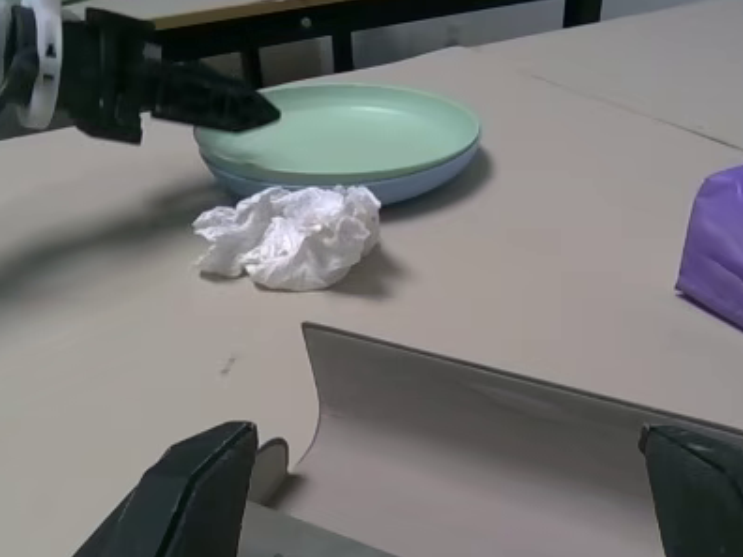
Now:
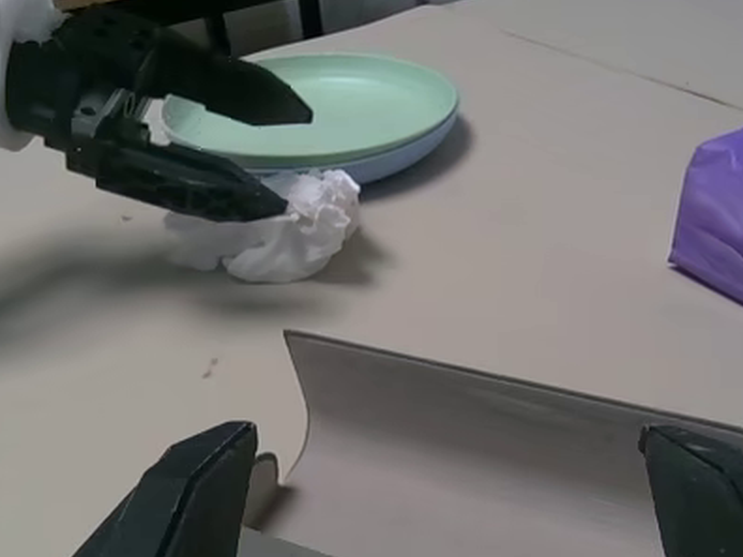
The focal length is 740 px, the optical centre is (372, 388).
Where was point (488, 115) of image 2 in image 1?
[508, 148]
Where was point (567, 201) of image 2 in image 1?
[580, 230]
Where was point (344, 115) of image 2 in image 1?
[369, 139]
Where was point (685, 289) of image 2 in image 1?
[690, 315]
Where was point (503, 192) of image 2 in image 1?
[519, 218]
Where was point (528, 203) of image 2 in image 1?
[542, 230]
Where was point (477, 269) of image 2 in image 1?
[490, 287]
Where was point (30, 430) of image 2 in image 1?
[53, 412]
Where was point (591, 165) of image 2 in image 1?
[605, 198]
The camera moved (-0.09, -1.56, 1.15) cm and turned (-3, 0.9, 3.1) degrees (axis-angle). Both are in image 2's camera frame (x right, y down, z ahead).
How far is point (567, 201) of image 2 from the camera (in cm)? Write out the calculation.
Match in image 1: (580, 230)
Lens distortion: small
With the camera's turn undone = (580, 230) rotated by (3, -0.9, -3.1) degrees = (560, 179)
Disparity in y = 179 − 201 = -22 px
Pixels from centre = 179 − 388 = -209 px
Depth = (focal length × move down − pixels from centre × move ahead) ÷ disparity = (740 × (-1.56) − (-209) × 1.15) ÷ (-22) = (-1154.4 − (-240.35)) ÷ (-22) = -914.05 ÷ (-22) = 41.5 cm
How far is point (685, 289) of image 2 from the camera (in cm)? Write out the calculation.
Match in image 1: (690, 315)
Lens distortion: small
With the camera's turn undone = (690, 315) rotated by (3, -0.9, -3.1) degrees = (673, 259)
Disparity in y = 259 − 289 = -30 px
Pixels from centre = 259 − 388 = -129 px
Depth = (focal length × move down − pixels from centre × move ahead) ÷ disparity = (740 × (-1.56) − (-129) × 1.15) ÷ (-30) = (-1154.4 − (-148.35)) ÷ (-30) = -1006.05 ÷ (-30) = 33.5 cm
